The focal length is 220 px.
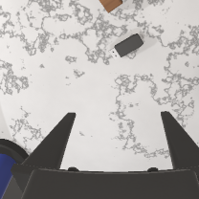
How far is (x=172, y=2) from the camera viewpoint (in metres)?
0.230

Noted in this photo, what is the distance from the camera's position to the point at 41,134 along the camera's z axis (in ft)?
1.232

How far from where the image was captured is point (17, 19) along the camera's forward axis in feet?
0.883

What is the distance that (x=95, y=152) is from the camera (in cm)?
38.0

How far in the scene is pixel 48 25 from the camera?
268 mm

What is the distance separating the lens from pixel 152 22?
247mm

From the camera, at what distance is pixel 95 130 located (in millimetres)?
352
